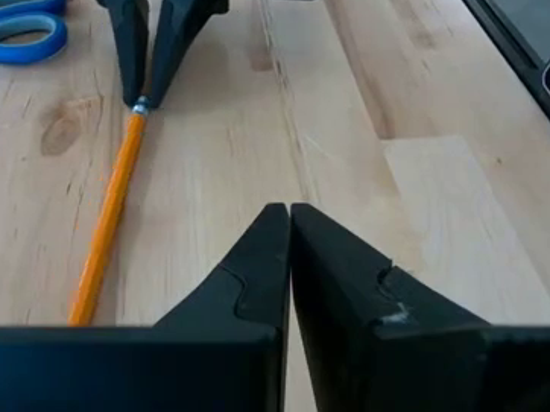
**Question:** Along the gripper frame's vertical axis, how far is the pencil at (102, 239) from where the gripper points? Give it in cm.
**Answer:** down 4.9

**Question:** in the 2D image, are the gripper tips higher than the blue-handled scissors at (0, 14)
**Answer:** no

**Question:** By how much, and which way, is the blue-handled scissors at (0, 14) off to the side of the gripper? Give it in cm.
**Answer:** left 15.8

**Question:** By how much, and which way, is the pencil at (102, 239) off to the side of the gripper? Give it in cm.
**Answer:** left 7.1

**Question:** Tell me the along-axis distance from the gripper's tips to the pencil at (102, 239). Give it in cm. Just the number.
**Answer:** 7.6

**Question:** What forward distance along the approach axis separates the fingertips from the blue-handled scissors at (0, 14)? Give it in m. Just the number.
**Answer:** 0.197

